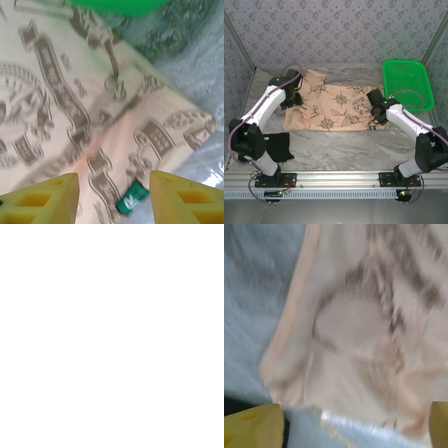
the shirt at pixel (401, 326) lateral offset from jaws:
right 4.2 centimetres
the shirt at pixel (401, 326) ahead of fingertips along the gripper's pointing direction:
14.0 centimetres
